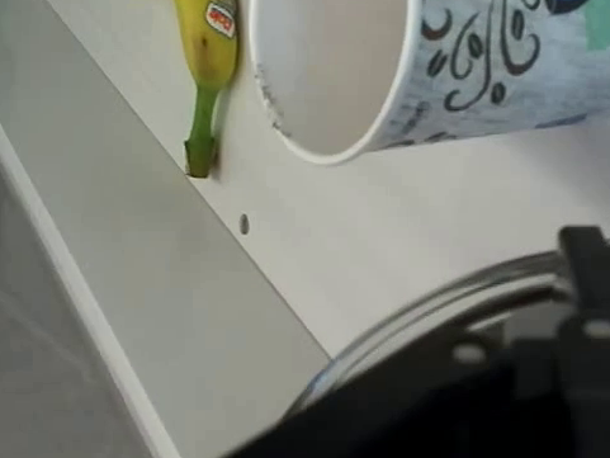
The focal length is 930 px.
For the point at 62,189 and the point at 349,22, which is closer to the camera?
the point at 349,22

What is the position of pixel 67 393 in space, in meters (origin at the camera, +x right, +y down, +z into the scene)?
(-0.103, 0.073, 0.435)

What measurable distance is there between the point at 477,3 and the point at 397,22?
4.8 centimetres

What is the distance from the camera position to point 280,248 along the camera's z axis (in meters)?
0.524

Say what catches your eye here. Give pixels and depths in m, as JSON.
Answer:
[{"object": "paper cup", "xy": [505, 12], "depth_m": 0.246}]

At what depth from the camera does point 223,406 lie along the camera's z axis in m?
0.437

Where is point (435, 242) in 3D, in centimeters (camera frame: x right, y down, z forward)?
(5.8, 0.6, 41.0)

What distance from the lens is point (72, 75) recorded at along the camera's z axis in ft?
2.387

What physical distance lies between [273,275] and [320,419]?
1.387 ft

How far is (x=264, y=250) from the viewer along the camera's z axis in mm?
541

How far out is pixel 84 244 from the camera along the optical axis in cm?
53.1

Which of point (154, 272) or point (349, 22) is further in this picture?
point (154, 272)

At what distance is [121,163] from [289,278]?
16.6cm

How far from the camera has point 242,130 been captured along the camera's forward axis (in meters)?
0.551

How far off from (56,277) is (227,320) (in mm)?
93

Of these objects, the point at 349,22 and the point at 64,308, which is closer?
the point at 349,22

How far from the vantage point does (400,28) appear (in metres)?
0.285

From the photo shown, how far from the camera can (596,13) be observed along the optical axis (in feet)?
0.889
